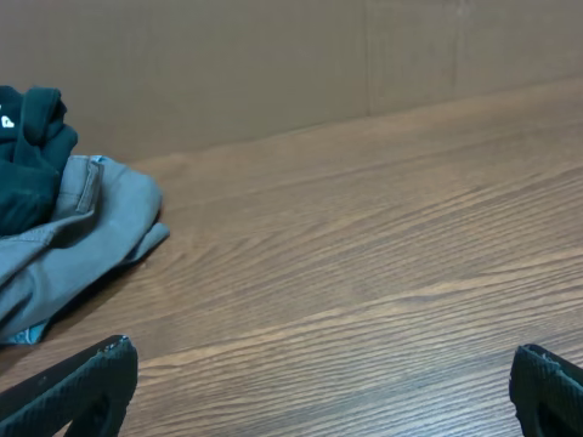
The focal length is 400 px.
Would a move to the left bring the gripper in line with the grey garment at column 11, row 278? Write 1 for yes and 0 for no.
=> 1
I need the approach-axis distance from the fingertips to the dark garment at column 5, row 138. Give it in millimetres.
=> about 248 mm
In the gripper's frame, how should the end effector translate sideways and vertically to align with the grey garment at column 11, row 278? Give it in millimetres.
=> left by 229 mm / down by 92 mm
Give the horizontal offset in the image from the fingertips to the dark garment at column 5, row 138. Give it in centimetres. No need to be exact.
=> left by 27 cm
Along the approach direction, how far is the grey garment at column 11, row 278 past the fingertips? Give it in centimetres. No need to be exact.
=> about 17 cm
